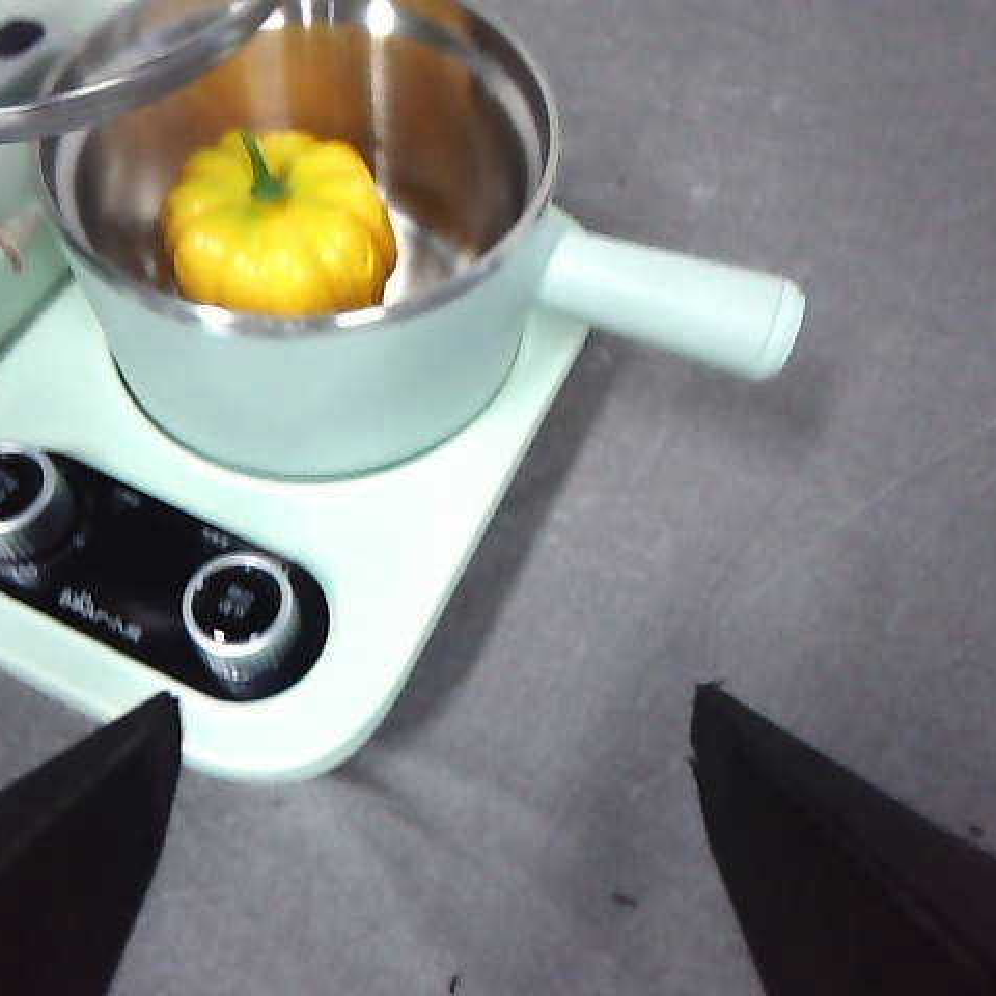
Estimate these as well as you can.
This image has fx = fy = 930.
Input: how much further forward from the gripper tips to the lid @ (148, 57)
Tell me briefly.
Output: About 23.5 cm, forward only.
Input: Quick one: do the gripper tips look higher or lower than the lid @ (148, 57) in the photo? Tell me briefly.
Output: In the photo, the gripper tips appear lower than the lid @ (148, 57).
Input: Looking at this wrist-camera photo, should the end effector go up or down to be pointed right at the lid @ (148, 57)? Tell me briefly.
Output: Up from the camera's view.
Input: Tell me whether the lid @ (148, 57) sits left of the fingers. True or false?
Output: true
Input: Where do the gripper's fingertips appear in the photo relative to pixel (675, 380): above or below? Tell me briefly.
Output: In the photo, the gripper's fingertips are below pixel (675, 380).
